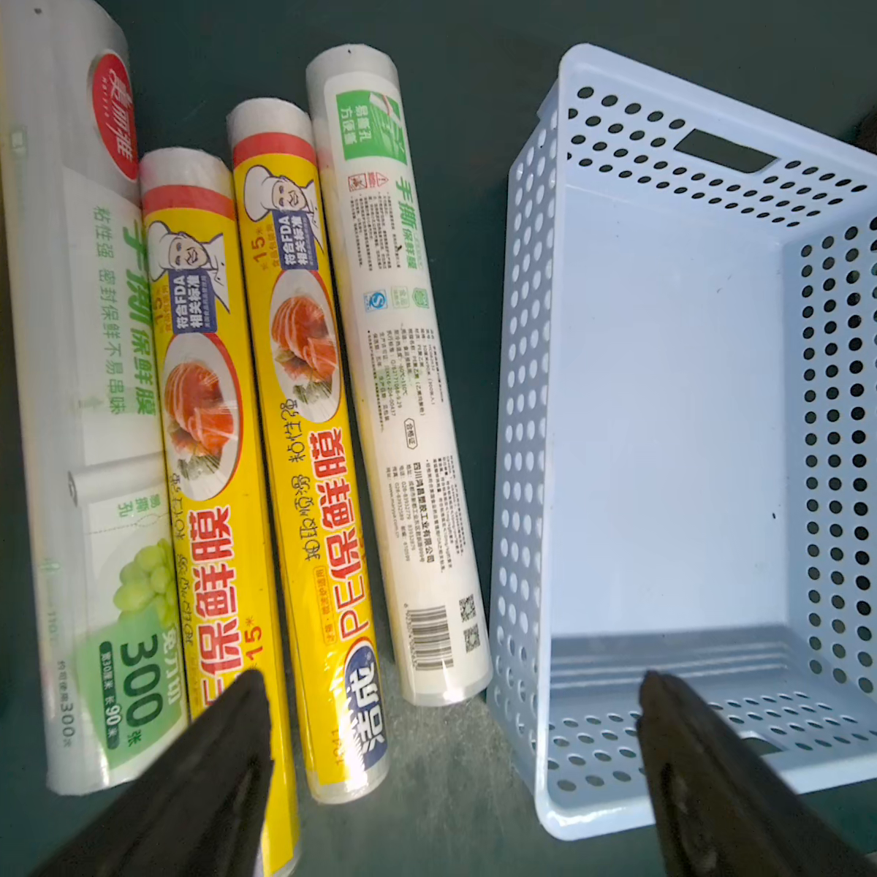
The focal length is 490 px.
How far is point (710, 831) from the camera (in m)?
0.075
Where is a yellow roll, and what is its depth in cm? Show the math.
Position in the image: (306, 425)
Edge pixels: (267, 455), (353, 444)
Size in the image = sqrt((353 - 267)^2 + (455 - 444)^2) = 87 px
Actual size: about 3.8 cm
Depth = focal length * actual size / size in the image = 490 * 3.8 / 87 = 21.4 cm
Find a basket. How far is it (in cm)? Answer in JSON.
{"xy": [672, 425], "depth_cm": 32.7}
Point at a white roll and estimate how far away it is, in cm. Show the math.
Position in the image: (398, 365)
Edge pixels: (346, 46), (451, 704)
Size in the image = sqrt((451 - 346)^2 + (704 - 46)^2) = 666 px
Actual size: about 29.6 cm
Depth = focal length * actual size / size in the image = 490 * 29.6 / 666 = 21.8 cm
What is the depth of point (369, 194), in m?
0.233
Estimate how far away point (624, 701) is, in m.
0.293
